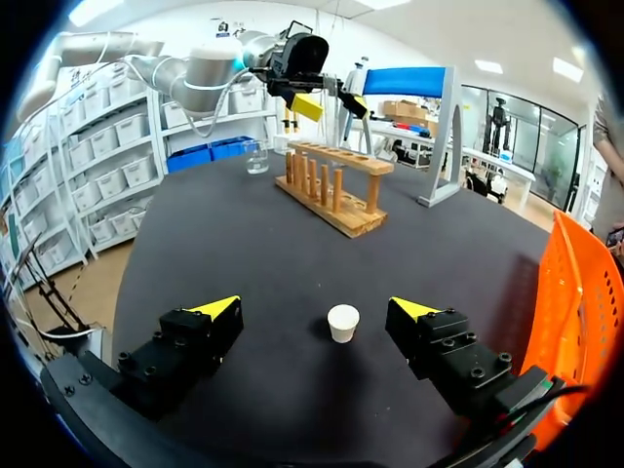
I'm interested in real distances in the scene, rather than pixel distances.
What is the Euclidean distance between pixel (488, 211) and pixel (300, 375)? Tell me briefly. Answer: Roughly 429 mm.
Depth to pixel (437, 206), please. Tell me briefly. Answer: Close to 323 mm.
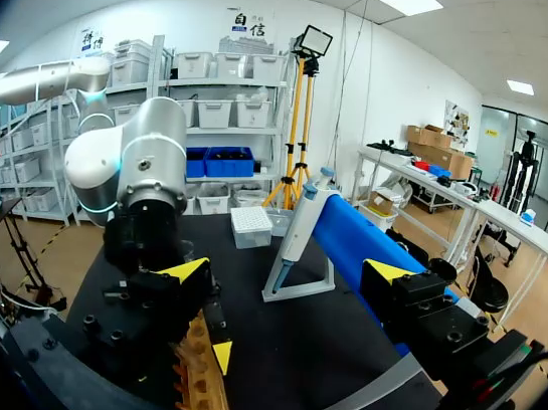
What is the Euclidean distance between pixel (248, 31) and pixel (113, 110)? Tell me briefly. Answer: Roughly 1607 mm.
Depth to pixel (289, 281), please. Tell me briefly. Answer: Close to 483 mm.
